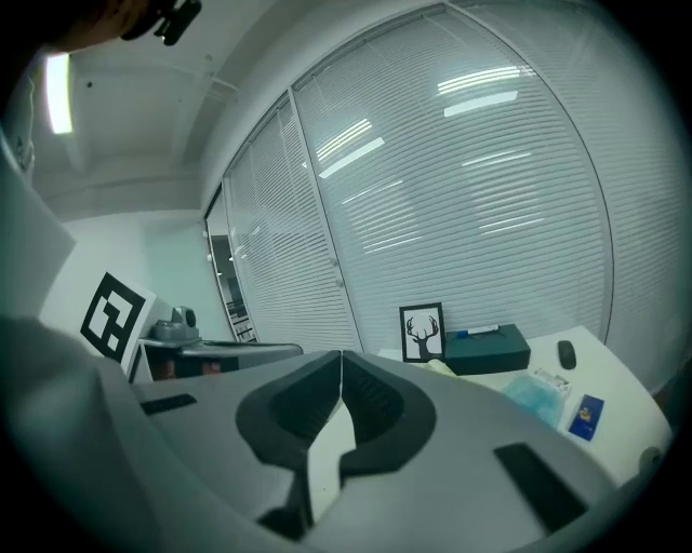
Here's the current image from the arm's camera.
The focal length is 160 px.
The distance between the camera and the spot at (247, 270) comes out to 46.6 inches.
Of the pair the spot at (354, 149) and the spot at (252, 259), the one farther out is the spot at (252, 259).
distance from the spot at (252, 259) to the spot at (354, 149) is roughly 38.8 inches
